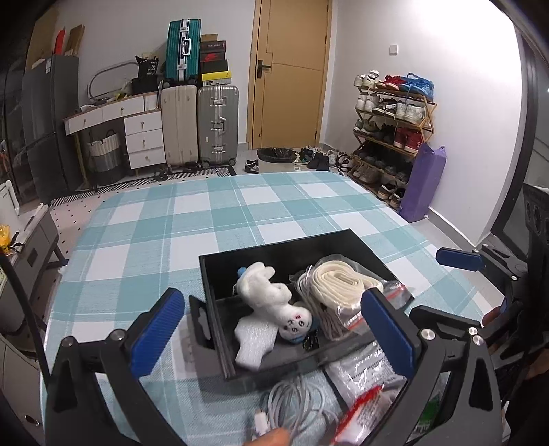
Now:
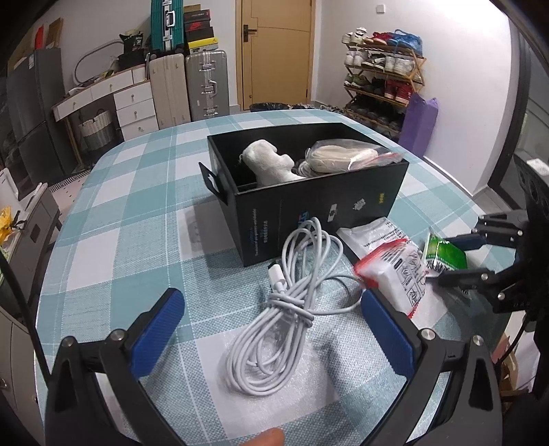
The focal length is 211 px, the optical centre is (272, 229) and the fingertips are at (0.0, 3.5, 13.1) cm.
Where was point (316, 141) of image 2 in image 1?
[319, 259]
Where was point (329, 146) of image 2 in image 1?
[332, 266]
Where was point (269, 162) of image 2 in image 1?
[264, 299]
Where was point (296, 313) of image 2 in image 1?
out of view
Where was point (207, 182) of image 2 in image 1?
[196, 325]
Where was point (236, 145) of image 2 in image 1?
[232, 265]
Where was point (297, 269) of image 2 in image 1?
[282, 412]
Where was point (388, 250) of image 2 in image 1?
[365, 407]
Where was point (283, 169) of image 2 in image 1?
[279, 305]
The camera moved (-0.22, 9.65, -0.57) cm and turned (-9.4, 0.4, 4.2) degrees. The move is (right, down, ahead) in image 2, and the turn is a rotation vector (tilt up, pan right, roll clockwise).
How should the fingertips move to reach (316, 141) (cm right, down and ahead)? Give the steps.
Same point in image 1: (319, 259)
Lens distortion: too large to triangulate
Estimated depth ~ 25.0 cm
Right of the camera ~ 5.6 cm
Down from the camera ~ -11.2 cm
Offset = (right, down, depth) - fingertips = (5.6, -11.2, 25.0) - (0.0, 3.5, 13.1) = (5.6, -14.7, 11.9) cm
Between the fingers? no
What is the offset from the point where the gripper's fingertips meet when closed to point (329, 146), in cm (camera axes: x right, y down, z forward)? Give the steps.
Same point in image 1: (332, 266)
Lens distortion: too large to triangulate
Estimated depth ~ 21.8 cm
Right of the camera ~ 6.4 cm
Down from the camera ~ -9.3 cm
Offset = (right, down, depth) - fingertips = (6.4, -9.3, 21.8) - (0.0, 3.5, 13.1) = (6.4, -12.8, 8.7) cm
Between the fingers? no
